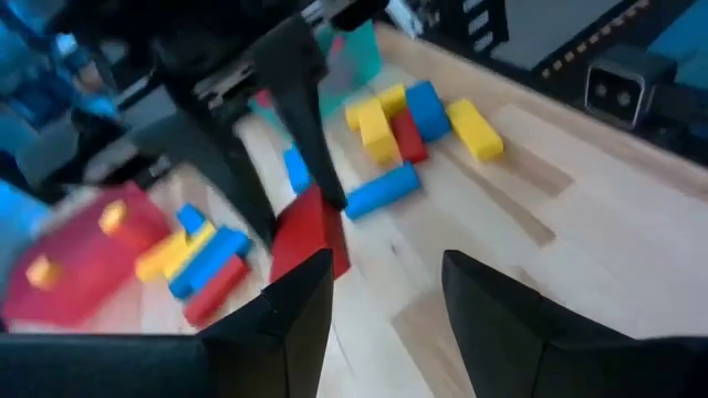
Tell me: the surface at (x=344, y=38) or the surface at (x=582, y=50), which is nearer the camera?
The surface at (x=344, y=38)

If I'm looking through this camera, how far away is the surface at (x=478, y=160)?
~0.318 m

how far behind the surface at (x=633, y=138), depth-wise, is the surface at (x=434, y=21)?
~0.355 m

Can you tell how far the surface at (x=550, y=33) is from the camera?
~1.594 m

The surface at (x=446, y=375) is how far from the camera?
~0.229 m

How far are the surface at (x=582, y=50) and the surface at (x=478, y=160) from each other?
~1.517 m

